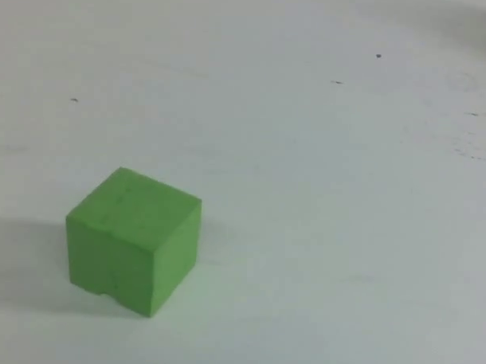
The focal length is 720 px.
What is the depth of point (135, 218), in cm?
25.2
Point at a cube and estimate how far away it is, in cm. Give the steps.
Pixel: (135, 221)
Edges: (106, 295), (157, 181)
Span in the image = √((157 − 106)² + (295 − 181)²) = 125 px
Physical span ≈ 4.6 cm
Depth = focal length × physical span / span in the image = 720 × 4.6 / 125 = 26.5 cm
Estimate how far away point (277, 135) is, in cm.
36.6
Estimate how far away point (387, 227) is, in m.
0.33
